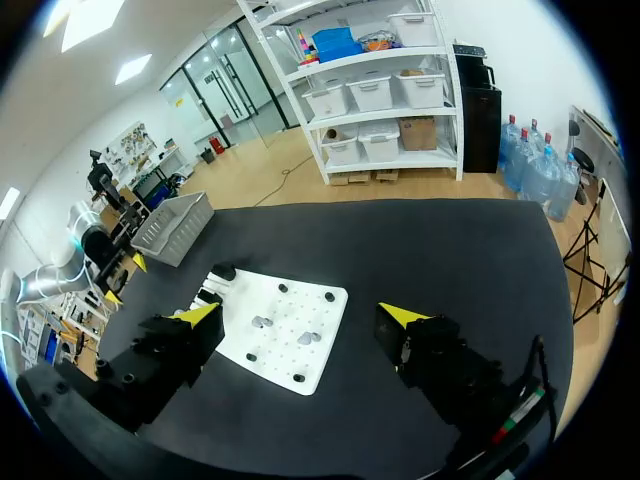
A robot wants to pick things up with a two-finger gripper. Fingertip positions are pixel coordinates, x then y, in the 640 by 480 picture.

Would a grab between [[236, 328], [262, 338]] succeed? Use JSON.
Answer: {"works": false, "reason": "slips"}

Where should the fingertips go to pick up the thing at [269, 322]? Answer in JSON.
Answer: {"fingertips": [[258, 342], [273, 309]]}

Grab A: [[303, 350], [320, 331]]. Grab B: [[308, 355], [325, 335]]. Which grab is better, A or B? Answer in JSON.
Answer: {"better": "A", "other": "slips"}

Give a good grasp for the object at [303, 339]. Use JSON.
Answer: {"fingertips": [[303, 331], [319, 348]]}

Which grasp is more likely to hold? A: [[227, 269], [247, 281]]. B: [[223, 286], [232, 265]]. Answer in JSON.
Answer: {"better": "B", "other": "finger_hits_object"}

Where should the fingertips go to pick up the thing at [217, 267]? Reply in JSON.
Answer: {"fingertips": [[236, 289], [237, 261]]}

